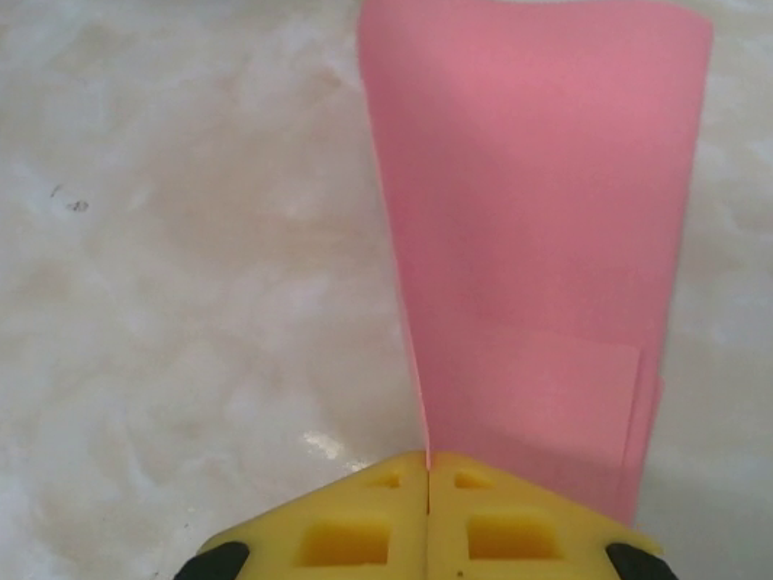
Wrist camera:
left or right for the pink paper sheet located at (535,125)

right

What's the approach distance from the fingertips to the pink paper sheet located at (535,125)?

2.8 inches

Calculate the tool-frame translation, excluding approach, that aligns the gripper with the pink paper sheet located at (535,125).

right: 1.0 inches; up: 1.7 inches

